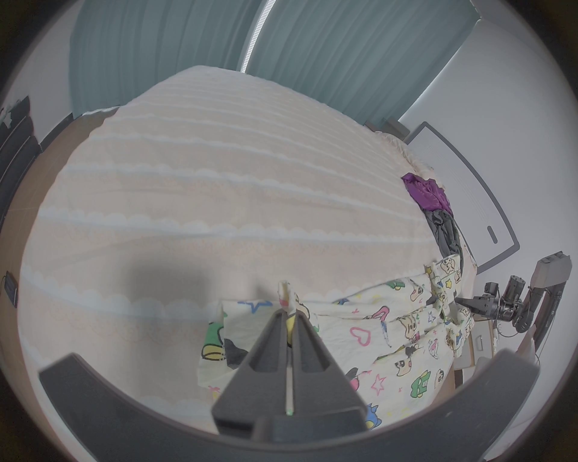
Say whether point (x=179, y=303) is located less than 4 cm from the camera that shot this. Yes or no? no
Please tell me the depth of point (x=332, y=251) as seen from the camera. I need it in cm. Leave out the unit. 19.2
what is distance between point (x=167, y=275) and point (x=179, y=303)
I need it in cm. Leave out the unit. 2.5
